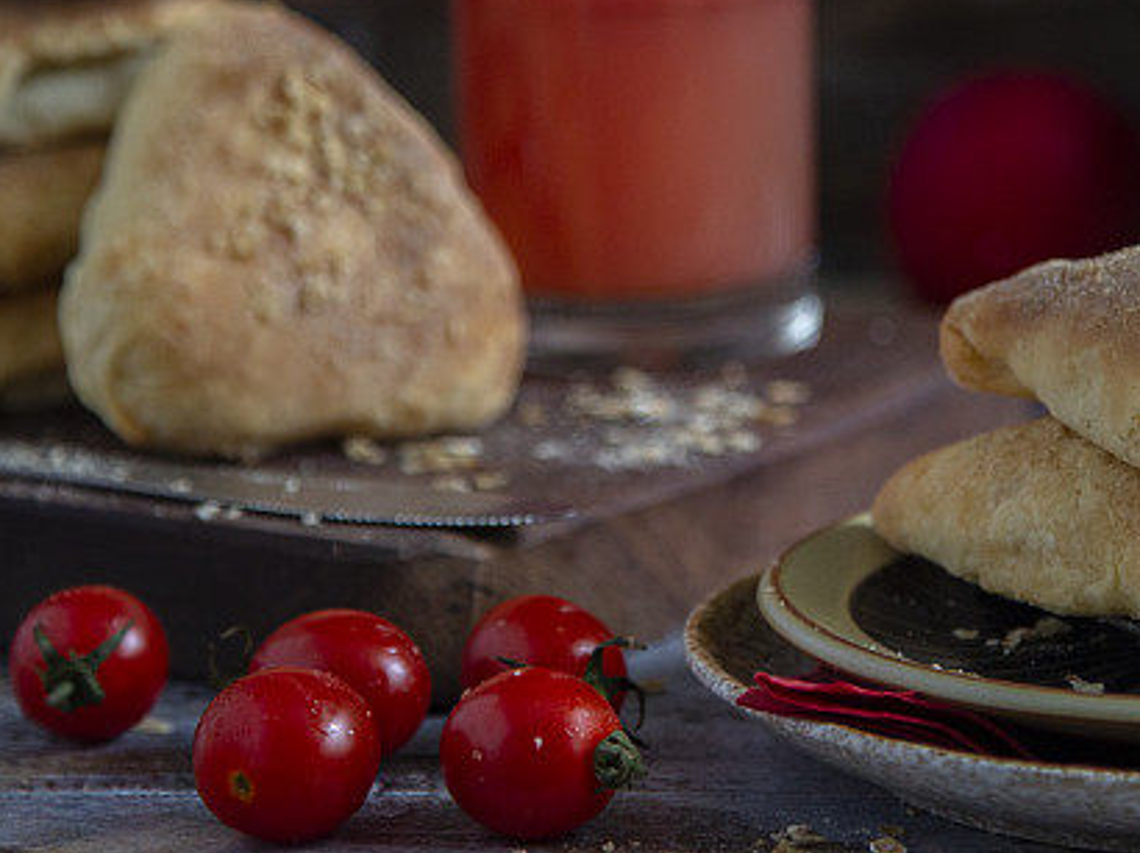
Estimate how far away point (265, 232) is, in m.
0.82
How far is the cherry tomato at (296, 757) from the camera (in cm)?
70.5
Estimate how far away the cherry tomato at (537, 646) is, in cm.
74.4
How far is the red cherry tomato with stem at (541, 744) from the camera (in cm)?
70.6
